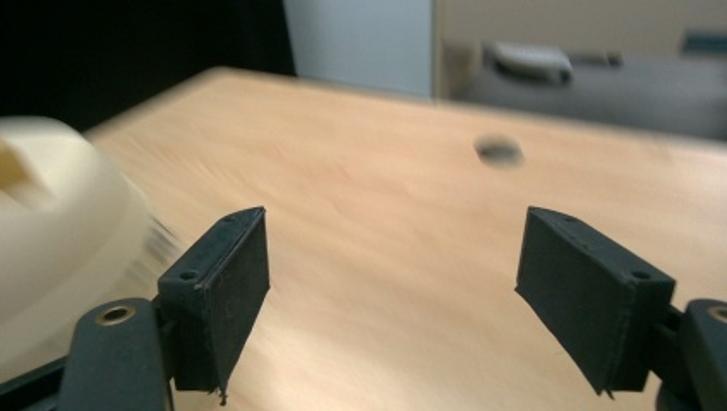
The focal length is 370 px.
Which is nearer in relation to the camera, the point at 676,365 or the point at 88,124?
the point at 676,365

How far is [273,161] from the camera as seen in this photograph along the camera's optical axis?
44.3 cm

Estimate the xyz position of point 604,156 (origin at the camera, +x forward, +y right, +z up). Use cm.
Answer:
(38.1, 24.8, 5.0)

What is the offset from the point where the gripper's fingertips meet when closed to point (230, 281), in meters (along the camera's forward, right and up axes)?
(-0.038, -0.035, -0.009)

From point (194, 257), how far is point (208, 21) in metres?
1.762

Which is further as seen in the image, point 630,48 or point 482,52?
point 482,52

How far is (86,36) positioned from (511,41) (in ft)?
4.751

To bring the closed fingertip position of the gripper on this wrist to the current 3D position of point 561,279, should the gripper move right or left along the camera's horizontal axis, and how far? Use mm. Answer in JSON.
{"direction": "right", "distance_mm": 35}

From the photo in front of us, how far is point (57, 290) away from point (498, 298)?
25.2 cm

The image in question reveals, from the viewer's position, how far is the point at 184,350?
67 millimetres

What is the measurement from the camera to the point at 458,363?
238 mm

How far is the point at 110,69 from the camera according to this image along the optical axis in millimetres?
1308

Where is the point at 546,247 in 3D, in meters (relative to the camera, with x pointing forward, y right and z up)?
(0.088, 0.043, -0.010)

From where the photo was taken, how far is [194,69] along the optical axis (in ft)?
5.211

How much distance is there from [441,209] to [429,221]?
20 mm

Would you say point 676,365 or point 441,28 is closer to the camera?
point 676,365

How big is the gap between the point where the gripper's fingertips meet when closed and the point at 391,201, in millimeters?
253

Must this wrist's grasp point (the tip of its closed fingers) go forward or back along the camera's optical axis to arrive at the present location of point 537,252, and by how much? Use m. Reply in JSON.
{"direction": "back", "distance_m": 0.021}

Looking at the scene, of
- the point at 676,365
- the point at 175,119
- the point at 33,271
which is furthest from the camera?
the point at 175,119

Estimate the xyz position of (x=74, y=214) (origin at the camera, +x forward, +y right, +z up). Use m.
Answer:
(0.144, -0.113, -0.004)

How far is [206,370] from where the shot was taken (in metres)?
0.068

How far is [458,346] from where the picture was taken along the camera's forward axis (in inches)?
9.70

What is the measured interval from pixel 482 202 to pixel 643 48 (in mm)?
1182

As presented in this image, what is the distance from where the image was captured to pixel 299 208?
14.67 inches

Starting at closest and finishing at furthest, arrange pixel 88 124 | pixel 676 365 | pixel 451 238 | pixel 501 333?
pixel 676 365 → pixel 501 333 → pixel 451 238 → pixel 88 124

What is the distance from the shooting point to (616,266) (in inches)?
2.74

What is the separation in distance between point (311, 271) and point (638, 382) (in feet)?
0.849
